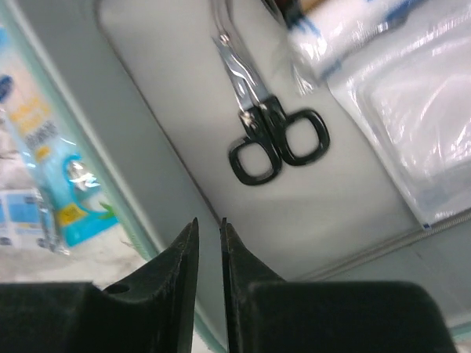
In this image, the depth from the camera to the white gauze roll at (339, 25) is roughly 14.8 cm.
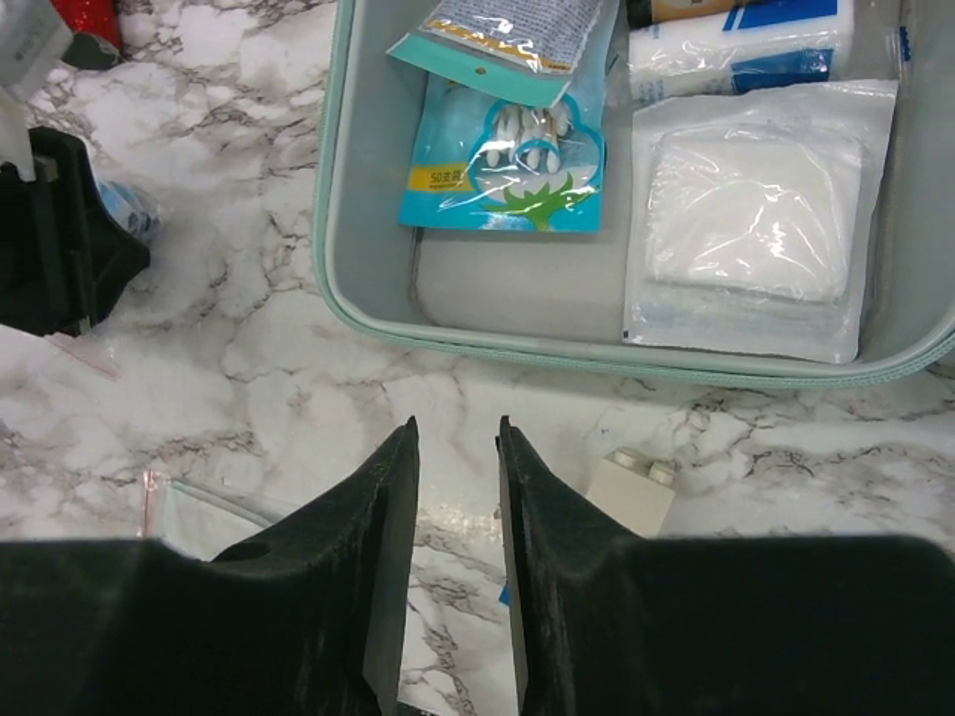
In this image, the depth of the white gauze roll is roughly 22.4 cm.
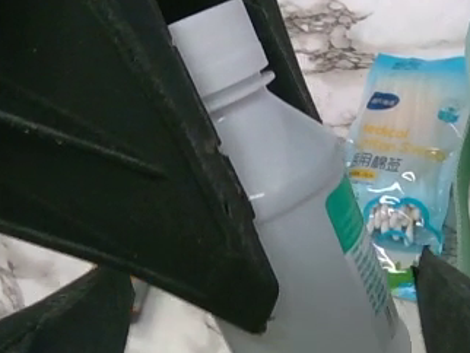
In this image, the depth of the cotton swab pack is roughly 38.7 cm.
